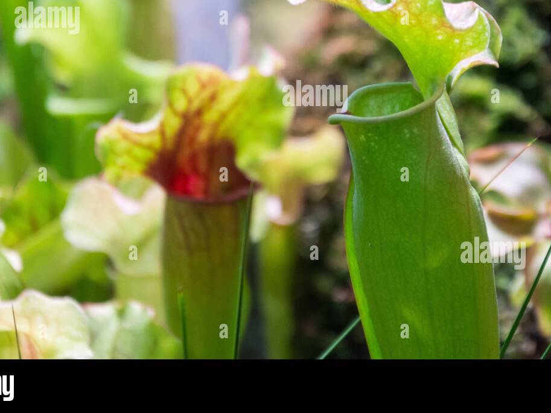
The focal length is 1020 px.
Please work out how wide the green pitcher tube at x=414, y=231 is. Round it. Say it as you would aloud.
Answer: Three centimetres.
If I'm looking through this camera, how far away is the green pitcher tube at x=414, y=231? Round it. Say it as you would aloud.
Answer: Twenty-five centimetres.
